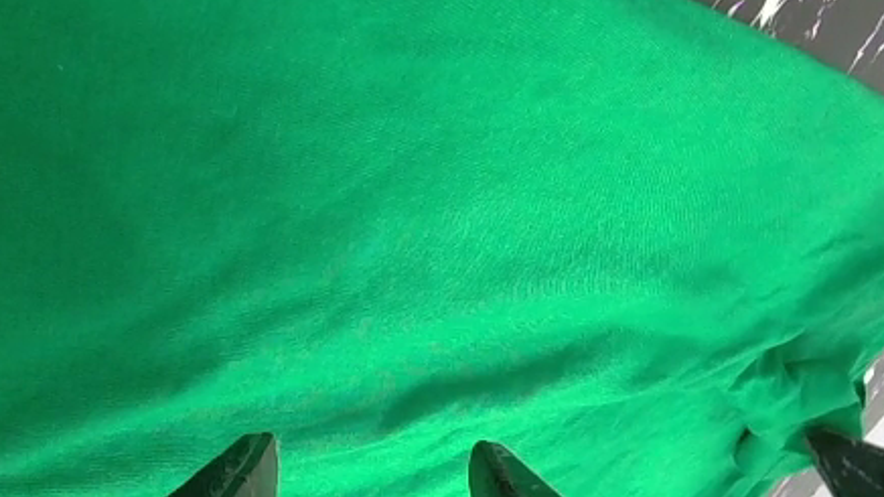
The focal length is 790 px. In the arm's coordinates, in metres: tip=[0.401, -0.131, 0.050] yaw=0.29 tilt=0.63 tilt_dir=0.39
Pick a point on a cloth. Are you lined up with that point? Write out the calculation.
Cloth: pixel (339, 222)
Going straight down, the gripper lands at: (284, 351)
Error right in the picture: about 0.015 m
Error up in the picture: about 0.028 m
Picture right, in the arm's axes = (cos(yaw), sin(yaw)) = (cos(0.29), sin(0.29)) = (0.958, 0.286)
Picture up, in the arm's axes = (-sin(yaw), cos(yaw)) = (-0.286, 0.958)
Move = error right * picture right + error up * picture up = 0.015 * (0.958, 0.286) + 0.028 * (-0.286, 0.958) = (0.006, 0.031) m
Goal = tip + move = (0.401, -0.131) + (0.006, 0.031) = (0.407, -0.100) m
Length of the move = sqrt(0.006^2 + 0.031^2) = 0.032 m
Lined up (within 0.02 m)? 0.032 >= 0.02, so no
